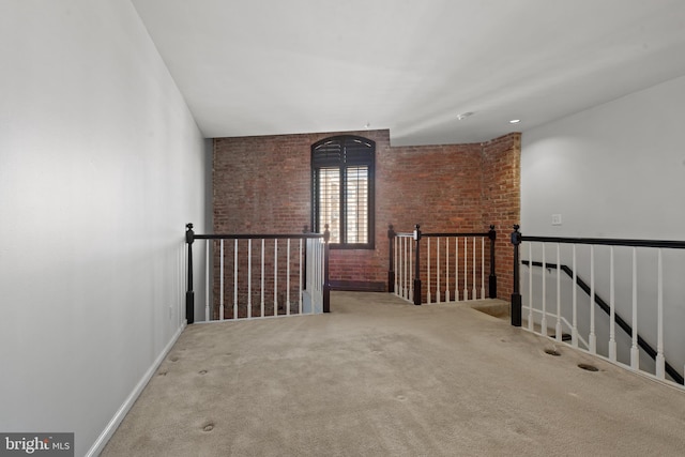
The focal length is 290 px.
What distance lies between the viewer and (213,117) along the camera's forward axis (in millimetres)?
3725

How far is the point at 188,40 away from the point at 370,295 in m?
3.78

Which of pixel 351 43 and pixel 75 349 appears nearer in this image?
pixel 75 349

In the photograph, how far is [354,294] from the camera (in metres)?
4.68

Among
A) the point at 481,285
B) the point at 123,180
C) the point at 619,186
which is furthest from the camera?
the point at 481,285

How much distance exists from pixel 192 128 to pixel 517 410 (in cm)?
416

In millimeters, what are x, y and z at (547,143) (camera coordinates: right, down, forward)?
(2816, -1162, 3975)

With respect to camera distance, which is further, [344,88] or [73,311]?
[344,88]

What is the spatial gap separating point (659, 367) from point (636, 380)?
0.20 meters

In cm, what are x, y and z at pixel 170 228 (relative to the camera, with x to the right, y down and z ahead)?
(-156, 0, 262)

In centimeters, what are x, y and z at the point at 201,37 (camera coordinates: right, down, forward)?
(-107, -144, 219)

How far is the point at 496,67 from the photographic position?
2551 mm

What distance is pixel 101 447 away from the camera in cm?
137

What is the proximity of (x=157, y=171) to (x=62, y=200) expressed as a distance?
1243mm

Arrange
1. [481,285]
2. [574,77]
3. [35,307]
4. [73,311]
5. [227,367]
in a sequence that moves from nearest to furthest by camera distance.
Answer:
1. [35,307]
2. [73,311]
3. [227,367]
4. [574,77]
5. [481,285]

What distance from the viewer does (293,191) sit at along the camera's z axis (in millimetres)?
5082

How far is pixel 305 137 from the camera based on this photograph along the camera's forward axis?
5.11 m

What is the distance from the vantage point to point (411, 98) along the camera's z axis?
10.5ft

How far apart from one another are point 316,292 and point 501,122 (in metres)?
3.38

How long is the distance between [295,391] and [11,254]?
1.49 meters

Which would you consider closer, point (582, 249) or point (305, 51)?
point (305, 51)

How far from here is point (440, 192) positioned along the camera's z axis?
4926 millimetres

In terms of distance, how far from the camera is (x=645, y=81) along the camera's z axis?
2.79 m
